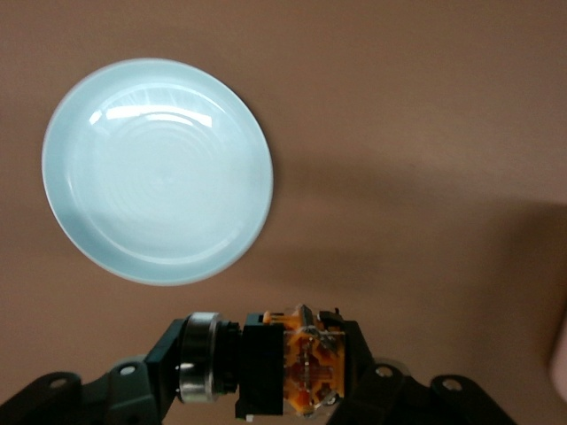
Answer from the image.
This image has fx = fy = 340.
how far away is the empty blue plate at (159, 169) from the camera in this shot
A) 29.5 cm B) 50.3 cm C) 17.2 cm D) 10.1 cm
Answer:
A
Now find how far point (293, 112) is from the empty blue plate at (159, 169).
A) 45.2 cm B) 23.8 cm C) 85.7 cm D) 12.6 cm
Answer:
D
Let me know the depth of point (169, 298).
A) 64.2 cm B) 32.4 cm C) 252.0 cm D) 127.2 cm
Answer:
B
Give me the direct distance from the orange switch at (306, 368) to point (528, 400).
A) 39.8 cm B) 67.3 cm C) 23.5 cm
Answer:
A
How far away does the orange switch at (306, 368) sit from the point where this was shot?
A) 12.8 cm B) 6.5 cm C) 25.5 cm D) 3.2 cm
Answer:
A
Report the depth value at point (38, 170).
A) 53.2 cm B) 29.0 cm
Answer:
B
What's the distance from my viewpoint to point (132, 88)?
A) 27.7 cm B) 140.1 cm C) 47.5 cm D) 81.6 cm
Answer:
A
